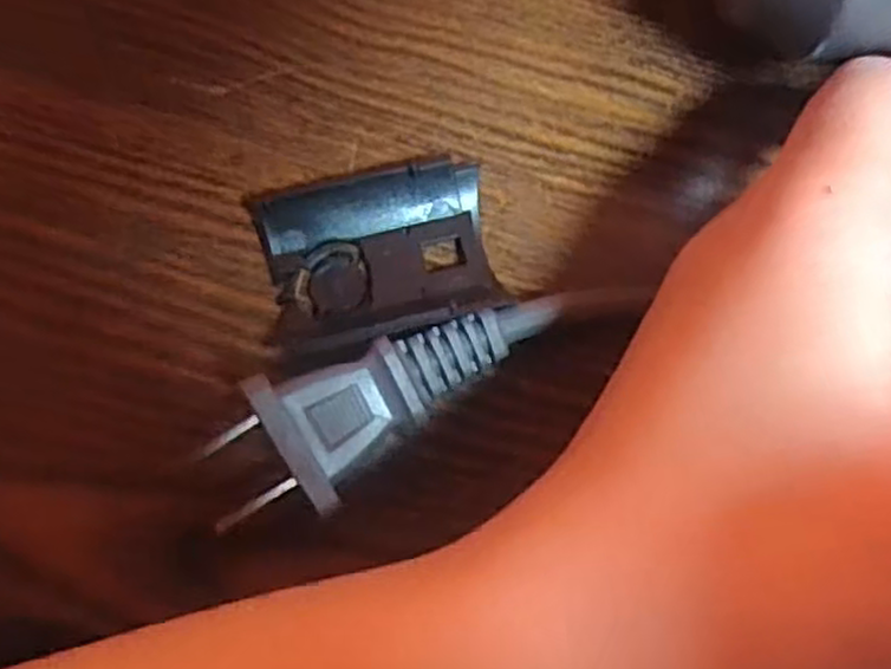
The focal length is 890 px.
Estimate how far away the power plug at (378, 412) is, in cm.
15.5
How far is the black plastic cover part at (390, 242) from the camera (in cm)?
16.7
